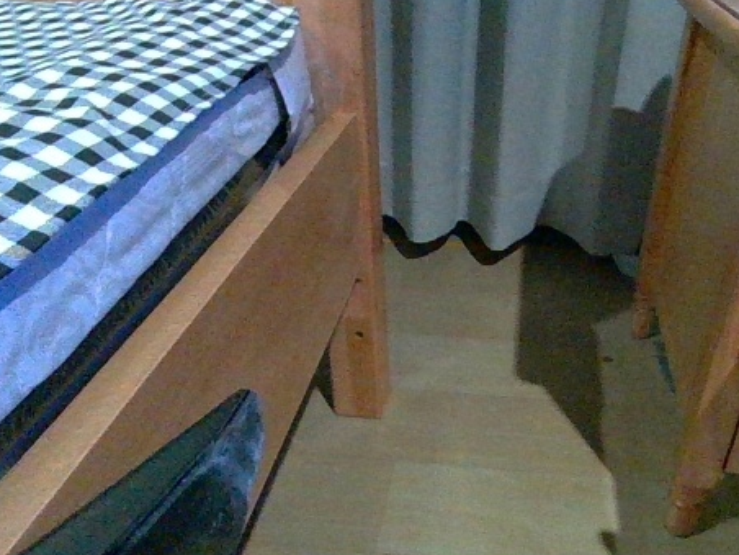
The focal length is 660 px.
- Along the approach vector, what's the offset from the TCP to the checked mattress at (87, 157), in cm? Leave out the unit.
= 20.2
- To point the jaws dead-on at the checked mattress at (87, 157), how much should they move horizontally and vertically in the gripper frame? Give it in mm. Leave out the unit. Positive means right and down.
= (-176, 28)
